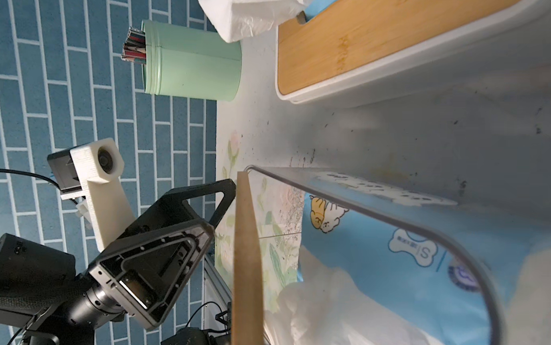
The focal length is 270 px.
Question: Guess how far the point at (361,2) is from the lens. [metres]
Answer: about 0.170 metres

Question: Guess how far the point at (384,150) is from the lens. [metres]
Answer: about 0.240 metres

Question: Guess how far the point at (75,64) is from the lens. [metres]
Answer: about 0.515 metres

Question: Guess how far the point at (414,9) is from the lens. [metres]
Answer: about 0.143 metres

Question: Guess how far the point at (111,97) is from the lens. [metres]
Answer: about 0.554 metres

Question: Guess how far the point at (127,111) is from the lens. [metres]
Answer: about 0.574 metres

